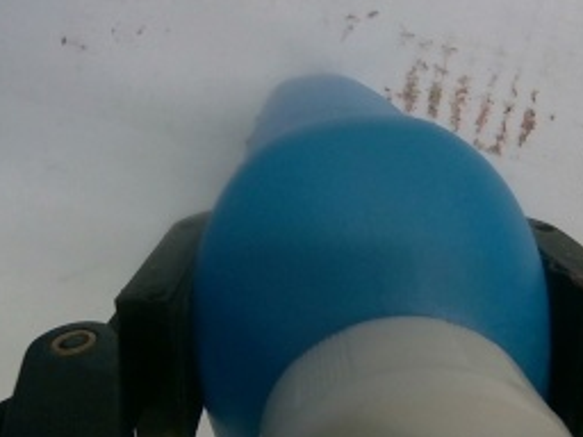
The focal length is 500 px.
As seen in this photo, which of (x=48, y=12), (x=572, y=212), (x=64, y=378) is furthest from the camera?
(x=572, y=212)

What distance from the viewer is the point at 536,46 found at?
208mm

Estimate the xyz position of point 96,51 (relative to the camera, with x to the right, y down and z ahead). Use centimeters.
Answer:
(-8.1, -7.0, 21.0)

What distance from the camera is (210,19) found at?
0.676 feet

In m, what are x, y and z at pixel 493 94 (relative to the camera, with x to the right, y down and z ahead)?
(0.089, -0.055, 0.215)

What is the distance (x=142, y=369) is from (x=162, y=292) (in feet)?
0.04

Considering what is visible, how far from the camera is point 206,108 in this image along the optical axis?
217 mm

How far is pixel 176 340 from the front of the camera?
0.242 ft

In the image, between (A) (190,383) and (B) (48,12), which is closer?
(A) (190,383)

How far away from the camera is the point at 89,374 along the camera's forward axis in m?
0.06

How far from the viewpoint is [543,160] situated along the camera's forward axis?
224 mm

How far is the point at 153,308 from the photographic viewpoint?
73 millimetres

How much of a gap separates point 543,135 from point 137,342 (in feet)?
0.68

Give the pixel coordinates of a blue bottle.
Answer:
(374, 249)

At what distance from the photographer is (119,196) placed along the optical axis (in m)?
0.23

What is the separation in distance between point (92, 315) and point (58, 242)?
40 mm

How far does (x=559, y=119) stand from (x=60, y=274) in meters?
0.24

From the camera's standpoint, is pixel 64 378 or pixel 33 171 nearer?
pixel 64 378
